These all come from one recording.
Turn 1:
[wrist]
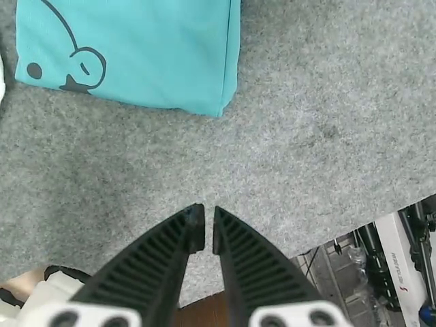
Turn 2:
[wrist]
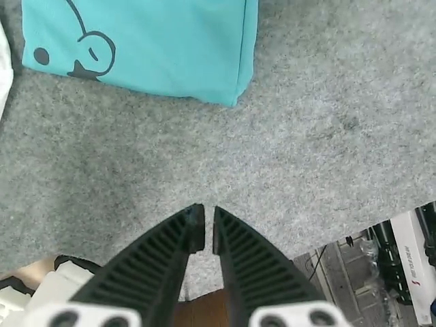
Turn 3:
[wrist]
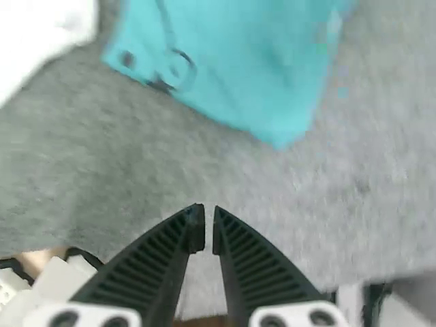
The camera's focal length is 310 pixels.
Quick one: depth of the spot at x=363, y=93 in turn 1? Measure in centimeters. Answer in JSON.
{"result_cm": 27.0}
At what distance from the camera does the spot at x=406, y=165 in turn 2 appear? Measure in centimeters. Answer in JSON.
{"result_cm": 27.6}
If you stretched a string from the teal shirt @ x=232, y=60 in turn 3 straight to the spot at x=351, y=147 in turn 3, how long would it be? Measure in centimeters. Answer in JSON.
{"result_cm": 13.9}
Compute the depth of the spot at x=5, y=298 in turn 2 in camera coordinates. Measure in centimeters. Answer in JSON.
{"result_cm": 24.8}
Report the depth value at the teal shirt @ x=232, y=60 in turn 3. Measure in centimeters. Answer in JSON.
{"result_cm": 22.4}
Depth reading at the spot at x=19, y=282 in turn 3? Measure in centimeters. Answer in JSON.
{"result_cm": 24.6}
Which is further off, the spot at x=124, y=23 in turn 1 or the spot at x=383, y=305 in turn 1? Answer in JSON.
{"result": "spot at x=383, y=305 in turn 1"}
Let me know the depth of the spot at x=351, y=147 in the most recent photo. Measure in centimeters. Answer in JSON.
{"result_cm": 28.3}
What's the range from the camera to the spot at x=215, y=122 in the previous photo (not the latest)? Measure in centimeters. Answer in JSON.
{"result_cm": 24.3}
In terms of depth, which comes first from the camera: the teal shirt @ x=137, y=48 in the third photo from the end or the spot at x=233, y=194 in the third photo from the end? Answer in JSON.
{"result": "teal shirt @ x=137, y=48 in the third photo from the end"}
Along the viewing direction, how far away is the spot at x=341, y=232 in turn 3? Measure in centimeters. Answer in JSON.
{"result_cm": 30.3}
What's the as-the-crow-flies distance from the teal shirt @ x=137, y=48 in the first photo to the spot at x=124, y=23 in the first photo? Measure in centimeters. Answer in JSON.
{"result_cm": 1.7}
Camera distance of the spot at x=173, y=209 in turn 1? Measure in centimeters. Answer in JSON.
{"result_cm": 26.6}
